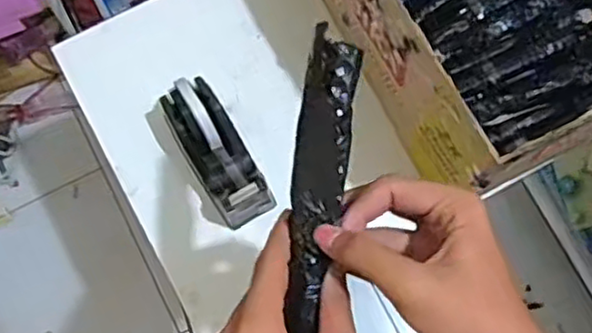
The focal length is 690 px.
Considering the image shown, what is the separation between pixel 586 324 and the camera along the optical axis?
1.39m

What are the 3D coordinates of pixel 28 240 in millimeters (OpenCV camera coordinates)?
(-558, 156, 1460)

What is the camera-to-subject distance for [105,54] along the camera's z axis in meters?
0.80

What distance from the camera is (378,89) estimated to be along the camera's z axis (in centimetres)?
75.7

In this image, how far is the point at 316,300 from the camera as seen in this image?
1.328 ft

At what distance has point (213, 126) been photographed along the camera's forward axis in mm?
696

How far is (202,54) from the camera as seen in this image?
2.645ft

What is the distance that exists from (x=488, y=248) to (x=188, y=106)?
397mm

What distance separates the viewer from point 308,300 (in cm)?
40.6

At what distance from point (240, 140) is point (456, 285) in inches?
16.72

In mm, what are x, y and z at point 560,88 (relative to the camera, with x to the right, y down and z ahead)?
(288, -84, 742)

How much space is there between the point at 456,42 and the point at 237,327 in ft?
1.72

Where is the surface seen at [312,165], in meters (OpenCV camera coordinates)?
(0.010, -0.001, 0.391)

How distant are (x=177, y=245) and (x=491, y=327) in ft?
1.49

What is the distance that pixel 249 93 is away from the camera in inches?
30.90

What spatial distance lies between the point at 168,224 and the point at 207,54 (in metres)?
0.20

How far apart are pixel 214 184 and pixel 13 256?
902 millimetres

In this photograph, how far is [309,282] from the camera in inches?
16.05
